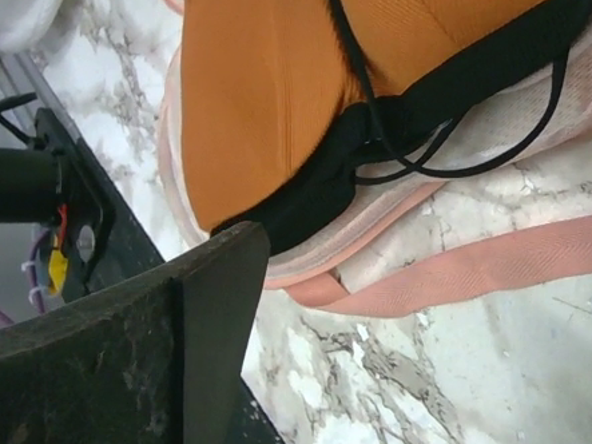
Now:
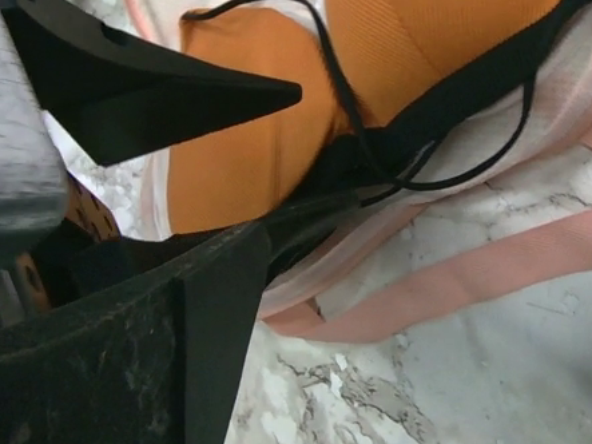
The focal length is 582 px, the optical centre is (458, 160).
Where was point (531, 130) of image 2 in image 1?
[562, 111]
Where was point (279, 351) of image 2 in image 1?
[303, 314]
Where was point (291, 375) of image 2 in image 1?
[315, 338]
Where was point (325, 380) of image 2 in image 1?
[347, 348]
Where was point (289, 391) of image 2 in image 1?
[313, 354]
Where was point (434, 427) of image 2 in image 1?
[455, 409]
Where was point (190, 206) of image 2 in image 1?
[204, 165]
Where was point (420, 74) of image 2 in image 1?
[435, 44]
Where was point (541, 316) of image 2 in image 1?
[568, 313]
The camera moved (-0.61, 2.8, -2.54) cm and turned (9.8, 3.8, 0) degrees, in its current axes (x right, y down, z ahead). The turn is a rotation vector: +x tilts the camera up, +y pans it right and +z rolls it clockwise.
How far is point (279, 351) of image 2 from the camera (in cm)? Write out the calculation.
Match in image 1: (303, 314)
Lens distortion: small
Without the rotation = (303, 314) rotated by (-9.8, -3.8, 0) degrees = (249, 431)
Parallax in y = 431 - 351 = 80 px
Pixels from centre = 431 - 160 = 271 px
Depth = (focal length · move down - pixels from centre · move ahead) / parallax = (582 · 2.8 - 271 · (-2.54)) / 80 = (1629.6 - (-688.34)) / 80 = 2317.94 / 80 = 29.0 cm
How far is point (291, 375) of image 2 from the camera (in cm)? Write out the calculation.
Match in image 1: (315, 338)
Lens distortion: small
Without the rotation = (315, 338) rotated by (-9.8, -3.8, 0) degrees = (261, 459)
Parallax in y = 459 - 375 = 84 px
Pixels from centre = 459 - 160 = 299 px
Depth = (focal length · move down - pixels from centre · move ahead) / parallax = (582 · 2.8 - 299 · (-2.54)) / 84 = (1629.6 - (-759.46)) / 84 = 2389.06 / 84 = 28.4 cm
